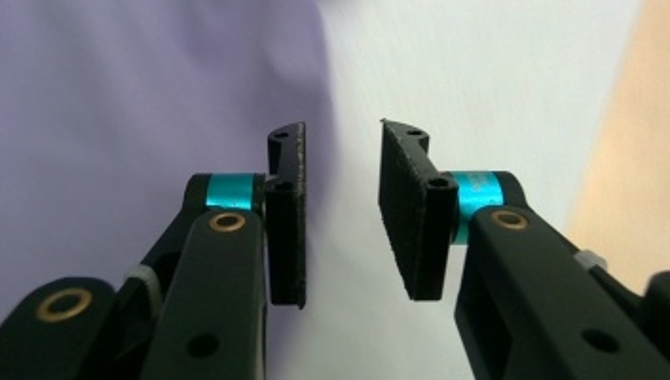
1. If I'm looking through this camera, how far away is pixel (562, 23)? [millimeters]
Roughly 186 millimeters from the viewpoint.
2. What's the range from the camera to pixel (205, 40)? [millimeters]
Maybe 168 millimeters.
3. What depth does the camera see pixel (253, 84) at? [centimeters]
Its depth is about 17.0 centimeters.
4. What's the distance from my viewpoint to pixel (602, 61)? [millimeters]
189 millimeters or so.
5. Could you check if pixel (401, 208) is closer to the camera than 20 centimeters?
yes
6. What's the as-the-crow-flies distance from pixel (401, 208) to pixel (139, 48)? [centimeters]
The distance is about 13.2 centimeters.
